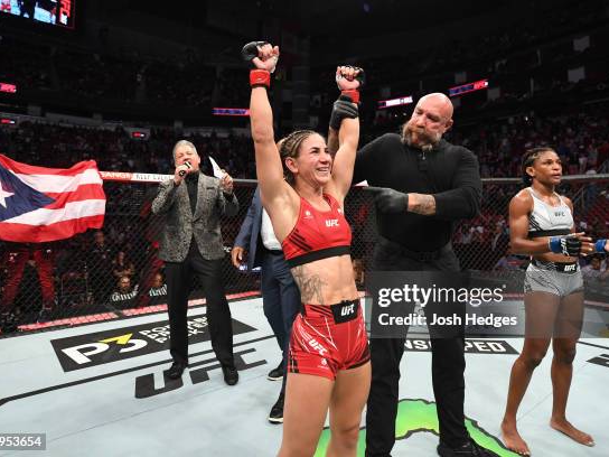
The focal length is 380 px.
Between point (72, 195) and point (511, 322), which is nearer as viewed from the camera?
point (511, 322)

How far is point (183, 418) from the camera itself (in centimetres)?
254

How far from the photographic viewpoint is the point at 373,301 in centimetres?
206

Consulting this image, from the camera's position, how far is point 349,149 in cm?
188

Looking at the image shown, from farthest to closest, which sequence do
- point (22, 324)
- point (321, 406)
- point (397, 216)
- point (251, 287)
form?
point (251, 287) → point (22, 324) → point (397, 216) → point (321, 406)

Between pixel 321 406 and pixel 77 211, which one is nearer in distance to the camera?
pixel 321 406

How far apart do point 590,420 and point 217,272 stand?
2.83m

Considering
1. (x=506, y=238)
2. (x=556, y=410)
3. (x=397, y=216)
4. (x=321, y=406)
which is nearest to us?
(x=321, y=406)

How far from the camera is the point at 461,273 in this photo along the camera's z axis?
212 centimetres

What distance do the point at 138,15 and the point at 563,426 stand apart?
82.7 ft

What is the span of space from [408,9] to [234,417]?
71.6 ft

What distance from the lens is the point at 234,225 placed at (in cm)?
978

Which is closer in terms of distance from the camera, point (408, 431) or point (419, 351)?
point (408, 431)

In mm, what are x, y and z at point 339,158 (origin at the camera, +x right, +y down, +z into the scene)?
(172, -340, 1868)

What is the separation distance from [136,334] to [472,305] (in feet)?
11.6

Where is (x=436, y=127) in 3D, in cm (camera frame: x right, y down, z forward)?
(68, -52, 199)

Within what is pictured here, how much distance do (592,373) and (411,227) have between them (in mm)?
2582

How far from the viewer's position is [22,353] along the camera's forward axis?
363cm

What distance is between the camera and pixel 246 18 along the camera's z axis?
71.7ft

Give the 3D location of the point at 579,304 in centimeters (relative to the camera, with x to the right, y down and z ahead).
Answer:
(168, 46, 235)

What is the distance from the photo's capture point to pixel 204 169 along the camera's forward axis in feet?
60.5

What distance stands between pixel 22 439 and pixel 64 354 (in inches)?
57.0

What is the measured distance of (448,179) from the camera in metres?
2.02
